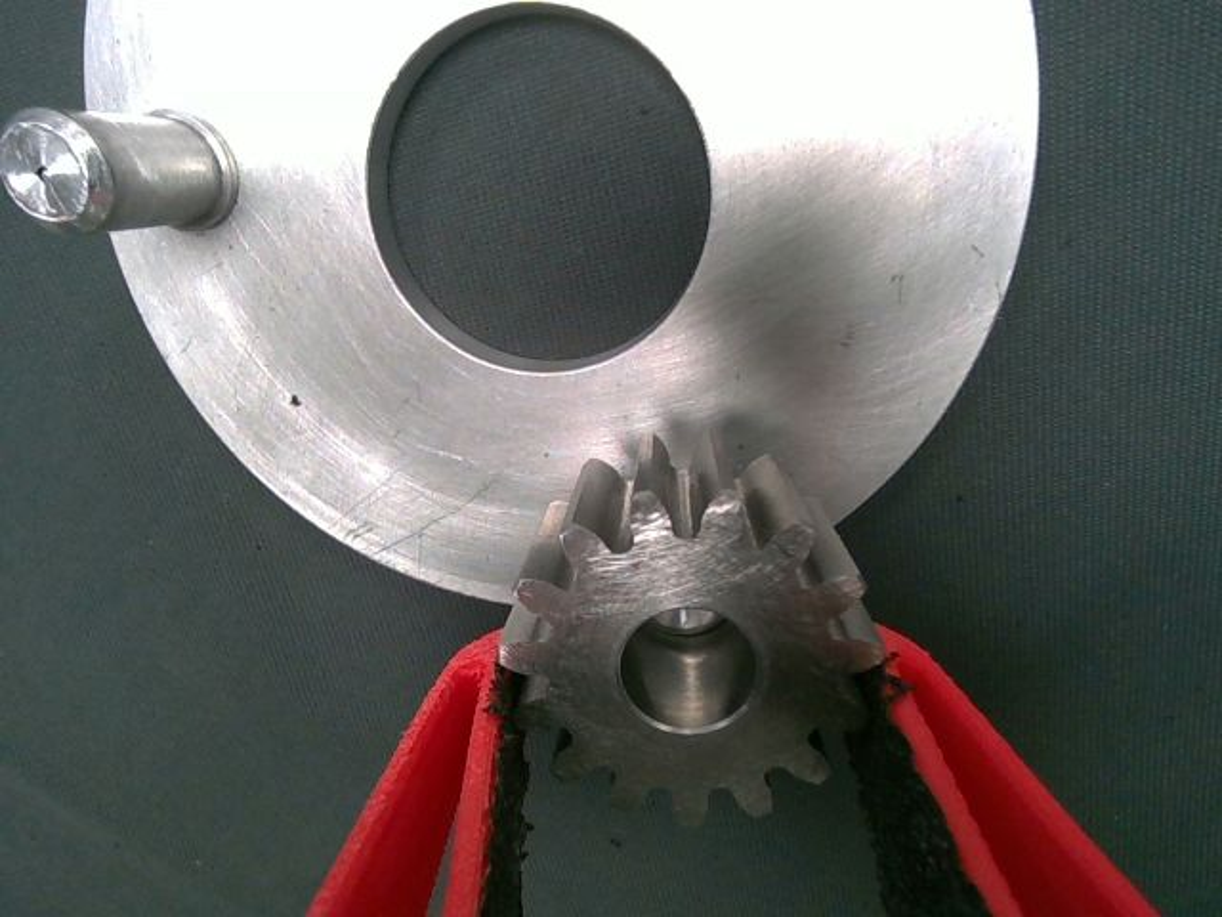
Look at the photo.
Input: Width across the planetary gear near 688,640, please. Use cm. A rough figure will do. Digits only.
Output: 4
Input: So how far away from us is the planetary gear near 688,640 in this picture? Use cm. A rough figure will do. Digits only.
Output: 9
